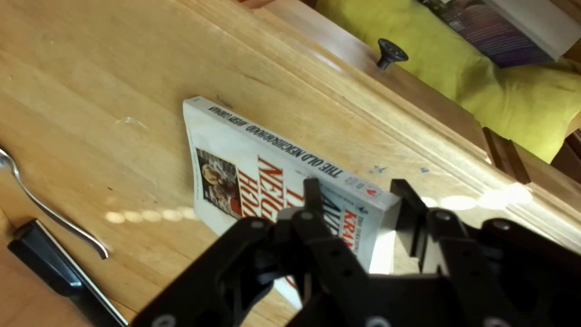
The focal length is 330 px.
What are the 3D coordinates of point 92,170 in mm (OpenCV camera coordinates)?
(-209, 6, 347)

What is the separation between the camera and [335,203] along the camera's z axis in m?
0.159

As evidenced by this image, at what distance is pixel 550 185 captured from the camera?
28.3 centimetres

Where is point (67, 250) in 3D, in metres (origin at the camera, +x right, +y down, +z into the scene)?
(-0.304, 0.115, 0.449)

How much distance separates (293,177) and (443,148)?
122 millimetres

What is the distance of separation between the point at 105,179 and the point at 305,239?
0.314m

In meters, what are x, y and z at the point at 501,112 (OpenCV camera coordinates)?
(0.270, -0.068, 0.432)

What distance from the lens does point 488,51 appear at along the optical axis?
444 millimetres

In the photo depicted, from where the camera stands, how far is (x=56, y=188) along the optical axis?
38.3 centimetres

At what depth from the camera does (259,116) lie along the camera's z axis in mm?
255

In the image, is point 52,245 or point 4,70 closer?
point 4,70

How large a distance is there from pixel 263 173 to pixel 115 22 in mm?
166

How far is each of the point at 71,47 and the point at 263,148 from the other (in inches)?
7.95

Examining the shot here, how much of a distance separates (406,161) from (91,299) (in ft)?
1.511

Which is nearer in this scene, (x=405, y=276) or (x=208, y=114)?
(x=405, y=276)

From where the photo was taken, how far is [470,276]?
0.086 m

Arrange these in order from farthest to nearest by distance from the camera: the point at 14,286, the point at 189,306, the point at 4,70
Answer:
1. the point at 14,286
2. the point at 4,70
3. the point at 189,306

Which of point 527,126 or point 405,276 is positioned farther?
point 527,126

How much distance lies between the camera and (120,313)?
1.602 ft

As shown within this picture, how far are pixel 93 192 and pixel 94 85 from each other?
0.453 ft

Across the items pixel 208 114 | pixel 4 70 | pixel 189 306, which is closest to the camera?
pixel 189 306

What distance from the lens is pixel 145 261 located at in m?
0.415

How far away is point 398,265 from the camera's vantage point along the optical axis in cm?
30.1
